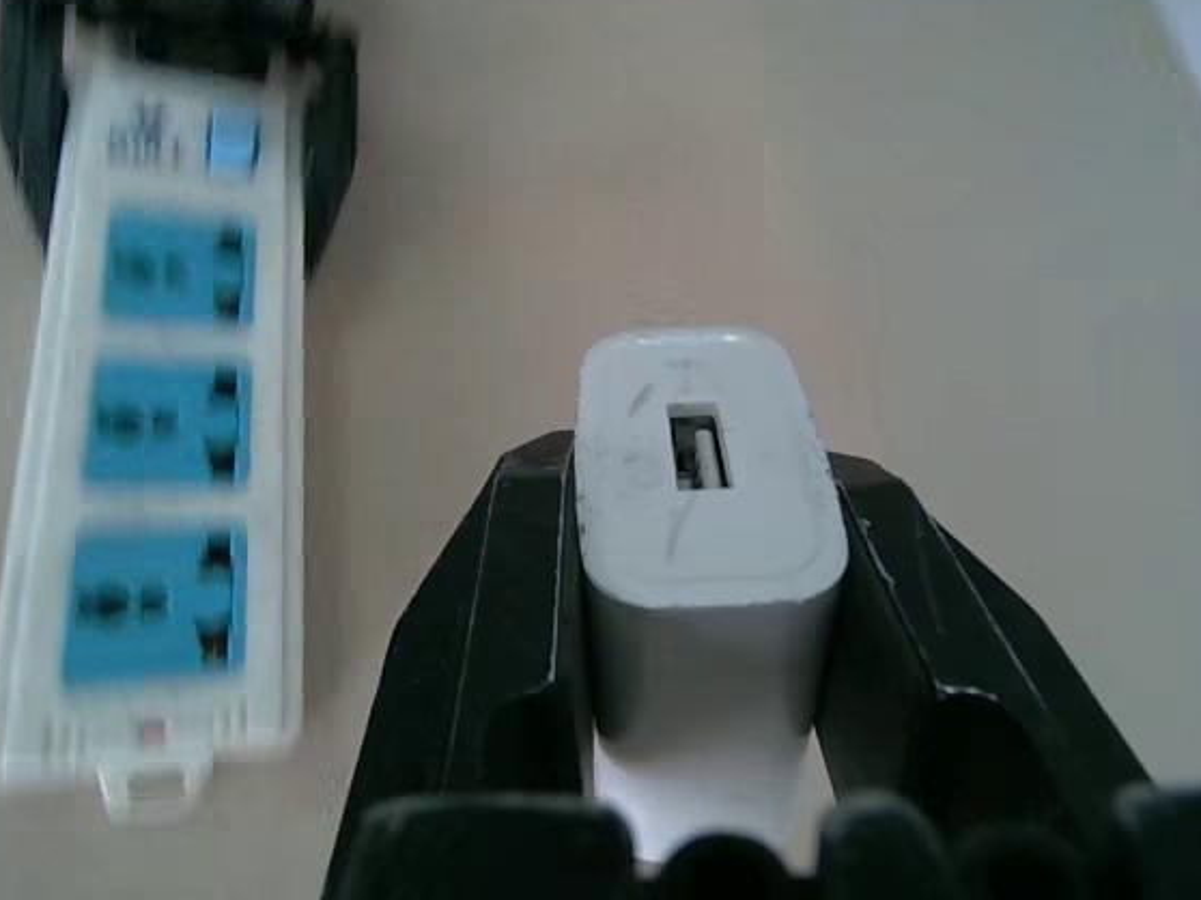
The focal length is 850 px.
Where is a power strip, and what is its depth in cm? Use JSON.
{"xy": [145, 653], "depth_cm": 18.3}
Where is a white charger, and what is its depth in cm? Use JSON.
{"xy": [709, 517], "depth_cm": 7.2}
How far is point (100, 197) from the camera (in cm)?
21.5
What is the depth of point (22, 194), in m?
0.22
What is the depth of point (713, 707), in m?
0.08
